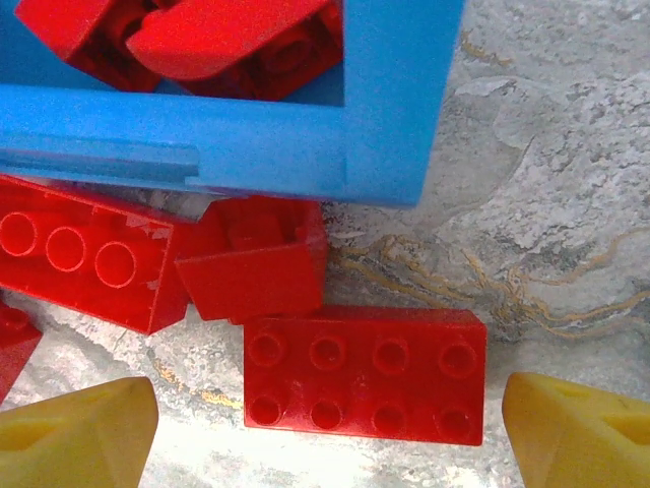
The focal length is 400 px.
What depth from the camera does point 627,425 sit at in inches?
2.79

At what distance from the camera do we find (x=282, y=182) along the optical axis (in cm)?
6.7

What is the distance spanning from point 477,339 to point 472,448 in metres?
0.04

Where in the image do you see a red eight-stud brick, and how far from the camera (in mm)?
(366, 374), 102 mm

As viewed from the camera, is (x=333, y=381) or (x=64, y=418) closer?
(x=64, y=418)

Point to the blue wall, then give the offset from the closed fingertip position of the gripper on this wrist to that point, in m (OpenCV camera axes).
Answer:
[254,153], offset (-0.013, -0.051, -0.026)

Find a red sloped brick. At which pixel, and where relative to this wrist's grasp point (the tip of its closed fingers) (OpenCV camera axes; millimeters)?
(254, 259), offset (-17, -32, -3)

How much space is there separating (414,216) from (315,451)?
81mm

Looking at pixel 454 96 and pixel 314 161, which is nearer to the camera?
pixel 314 161

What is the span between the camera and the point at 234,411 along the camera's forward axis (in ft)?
0.42

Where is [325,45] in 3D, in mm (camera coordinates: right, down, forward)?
(0, -54, 107)

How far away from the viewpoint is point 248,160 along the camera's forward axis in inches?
2.66

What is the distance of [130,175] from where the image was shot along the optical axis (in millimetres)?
92

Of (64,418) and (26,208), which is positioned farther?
(26,208)

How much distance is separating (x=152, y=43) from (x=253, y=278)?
0.06 metres

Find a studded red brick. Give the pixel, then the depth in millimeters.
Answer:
[76, 259], 114 millimeters

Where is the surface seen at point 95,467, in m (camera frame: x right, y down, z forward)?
(-0.042, 0.041, 0.072)

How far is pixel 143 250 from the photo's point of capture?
112 mm

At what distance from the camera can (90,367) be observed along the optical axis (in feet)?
0.45

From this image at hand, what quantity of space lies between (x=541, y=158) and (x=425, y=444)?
9.2cm

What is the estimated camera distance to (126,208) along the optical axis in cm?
11.0
